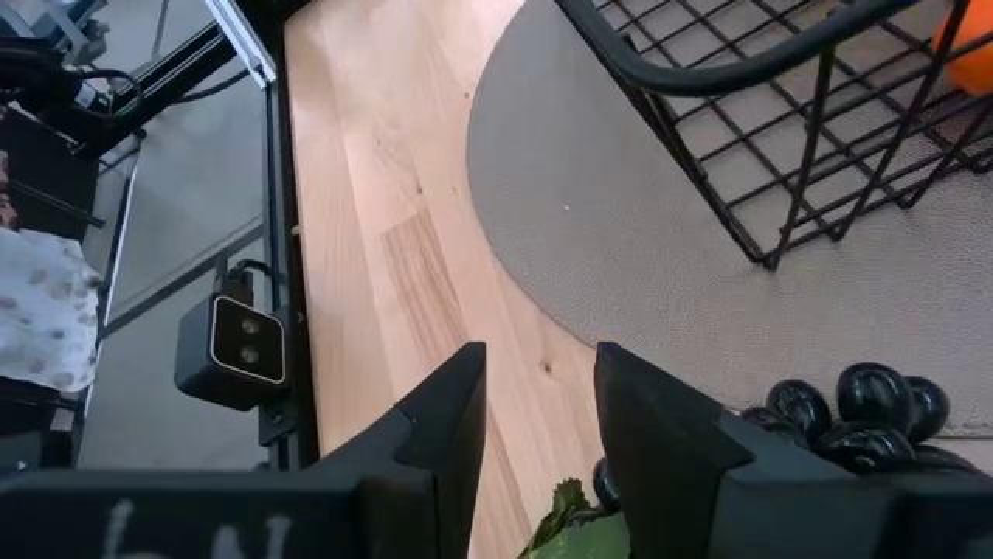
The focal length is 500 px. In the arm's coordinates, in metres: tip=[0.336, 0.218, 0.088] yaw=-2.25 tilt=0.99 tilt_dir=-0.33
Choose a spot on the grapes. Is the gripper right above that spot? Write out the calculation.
Grapes: at (846, 407)
Spot straight below the gripper: (645, 448)
Gap right in the picture ≈ 0.061 m
Gap up in the picture ≈ -0.002 m
Picture right, in the arm's axes = (cos(yaw), sin(yaw)) = (cos(-2.25), sin(-2.25)) = (-0.628, -0.778)
Picture up, in the arm's axes = (-sin(yaw), cos(yaw)) = (0.778, -0.628)
Move = gap right × picture right + gap up × picture up = 0.061 × (-0.628, -0.778) + (-0.002) × (0.778, -0.628) = (-0.040, -0.046) m
New position = tip + move = (0.336, 0.218) + (-0.040, -0.046) = (0.296, 0.172) m
Length of the move = √((-0.040)² + (-0.046)²) = 0.061 m
Lined up (within 0.02 m)? 0.061 ≥ 0.02, so no
